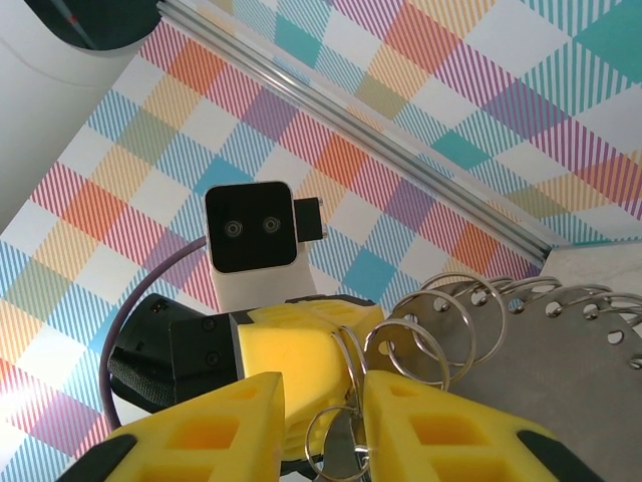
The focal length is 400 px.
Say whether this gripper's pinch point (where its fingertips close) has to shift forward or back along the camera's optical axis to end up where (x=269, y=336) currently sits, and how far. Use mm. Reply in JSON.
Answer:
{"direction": "forward", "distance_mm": 26}

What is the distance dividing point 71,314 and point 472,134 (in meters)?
0.78

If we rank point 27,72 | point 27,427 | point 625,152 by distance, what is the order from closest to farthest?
point 625,152
point 27,427
point 27,72

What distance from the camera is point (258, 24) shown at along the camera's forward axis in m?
0.70

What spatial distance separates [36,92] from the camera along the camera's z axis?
6.791 ft

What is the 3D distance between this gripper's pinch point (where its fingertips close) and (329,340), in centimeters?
1.7

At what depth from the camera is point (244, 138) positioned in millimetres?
798

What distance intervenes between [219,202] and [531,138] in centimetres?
55.5

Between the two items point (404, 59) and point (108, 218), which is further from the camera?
point (108, 218)

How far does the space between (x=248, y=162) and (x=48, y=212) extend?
0.38 metres

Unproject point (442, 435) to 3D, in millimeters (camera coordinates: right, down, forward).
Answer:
(23, 35, 71)

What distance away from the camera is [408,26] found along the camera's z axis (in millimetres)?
520

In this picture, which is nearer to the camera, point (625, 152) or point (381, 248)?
point (625, 152)

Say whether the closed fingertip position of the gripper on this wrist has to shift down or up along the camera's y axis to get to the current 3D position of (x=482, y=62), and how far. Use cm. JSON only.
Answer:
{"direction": "up", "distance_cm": 26.8}

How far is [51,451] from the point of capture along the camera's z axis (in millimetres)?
694

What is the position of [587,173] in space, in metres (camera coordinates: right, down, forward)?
(0.405, -0.103, 0.583)

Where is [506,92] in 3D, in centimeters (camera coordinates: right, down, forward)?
(25.7, -20.3, 53.0)

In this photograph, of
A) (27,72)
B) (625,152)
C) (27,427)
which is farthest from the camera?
(27,72)

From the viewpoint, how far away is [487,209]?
2.749 feet

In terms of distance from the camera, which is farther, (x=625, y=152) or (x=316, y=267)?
(x=316, y=267)

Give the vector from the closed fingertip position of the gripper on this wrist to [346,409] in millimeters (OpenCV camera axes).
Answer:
(7, 11, 16)

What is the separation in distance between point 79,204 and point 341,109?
0.54 meters

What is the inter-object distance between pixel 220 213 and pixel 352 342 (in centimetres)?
10.8

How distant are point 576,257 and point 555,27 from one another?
47.6cm

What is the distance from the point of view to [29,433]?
2.270ft

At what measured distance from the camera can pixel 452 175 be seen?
2.647 feet

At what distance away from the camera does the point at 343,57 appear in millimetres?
656
